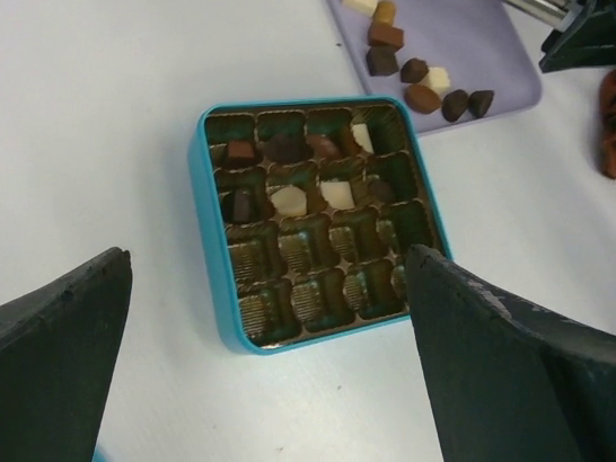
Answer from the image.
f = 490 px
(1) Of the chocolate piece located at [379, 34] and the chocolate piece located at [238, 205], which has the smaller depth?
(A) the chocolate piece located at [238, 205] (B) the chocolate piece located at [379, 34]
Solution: (A) the chocolate piece located at [238, 205]
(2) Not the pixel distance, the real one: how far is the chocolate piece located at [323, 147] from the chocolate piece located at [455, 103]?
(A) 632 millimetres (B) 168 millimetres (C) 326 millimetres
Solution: (B) 168 millimetres
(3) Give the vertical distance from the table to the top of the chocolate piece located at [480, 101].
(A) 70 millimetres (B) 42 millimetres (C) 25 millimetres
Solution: (C) 25 millimetres
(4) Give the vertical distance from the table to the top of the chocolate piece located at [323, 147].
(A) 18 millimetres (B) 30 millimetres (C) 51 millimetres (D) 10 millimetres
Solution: (B) 30 millimetres
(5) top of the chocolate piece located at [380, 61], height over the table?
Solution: 18 millimetres.
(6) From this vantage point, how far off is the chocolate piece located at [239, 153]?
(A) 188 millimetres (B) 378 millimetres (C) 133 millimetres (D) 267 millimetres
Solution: (B) 378 millimetres
